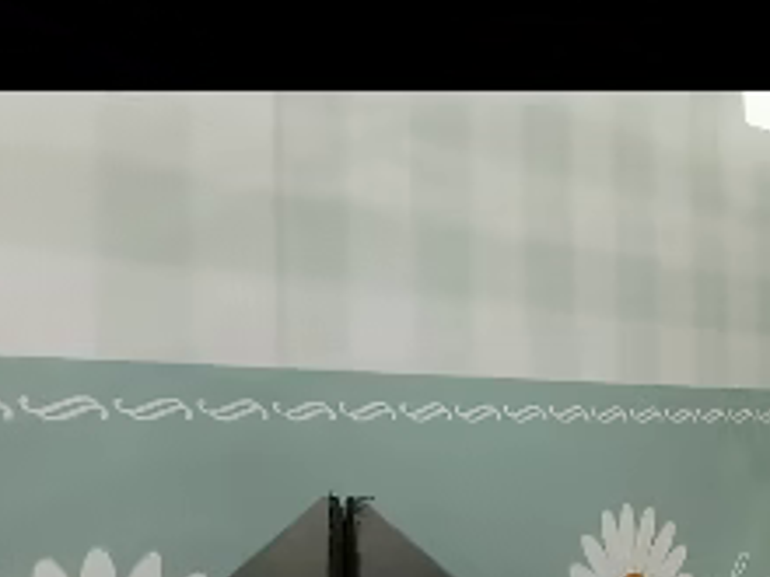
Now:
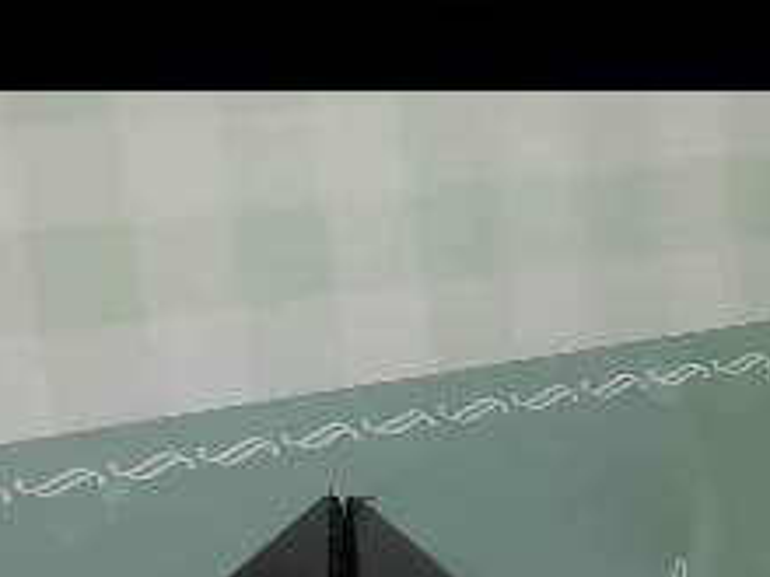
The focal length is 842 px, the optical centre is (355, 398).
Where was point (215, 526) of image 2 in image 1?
[23, 486]
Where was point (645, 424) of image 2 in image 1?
[452, 453]
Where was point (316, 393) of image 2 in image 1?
[155, 361]
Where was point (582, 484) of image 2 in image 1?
[396, 501]
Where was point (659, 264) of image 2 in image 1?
[472, 309]
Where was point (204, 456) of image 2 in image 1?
[24, 404]
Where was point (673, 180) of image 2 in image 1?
[487, 239]
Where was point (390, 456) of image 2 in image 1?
[221, 441]
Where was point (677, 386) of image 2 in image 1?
[479, 423]
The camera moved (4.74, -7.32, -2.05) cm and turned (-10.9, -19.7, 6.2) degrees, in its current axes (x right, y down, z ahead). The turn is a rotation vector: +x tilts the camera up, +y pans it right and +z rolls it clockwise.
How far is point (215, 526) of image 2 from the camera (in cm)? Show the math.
Same point in image 1: (23, 486)
Lens distortion: small
With the camera's turn undone = (23, 486) rotated by (10.9, 19.7, -6.2) degrees = (331, 341)
Parallax in y = 341 - 526 = -185 px
Pixels from centre = 341 - 398 = -57 px
Depth = (focal length · move down - pixels from centre · move ahead) / parallax = (842 · (-7.32) - (-57) · (-2.05)) / (-185) = (-6163.44 - 116.85) / (-185) = -6280.29 / (-185) = 33.9 cm
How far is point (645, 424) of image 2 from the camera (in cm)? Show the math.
Same point in image 1: (452, 453)
Lens distortion: small
With the camera's turn undone = (452, 453) rotated by (10.9, 19.7, -6.2) degrees = (770, 259)
Parallax in y = 259 - 424 = -165 px
Pixels from centre = 259 - 398 = -139 px
Depth = (focal length · move down - pixels from centre · move ahead) / parallax = (842 · (-7.32) - (-139) · (-2.05)) / (-165) = (-6163.44 - 284.95) / (-165) = -6448.39 / (-165) = 39.1 cm
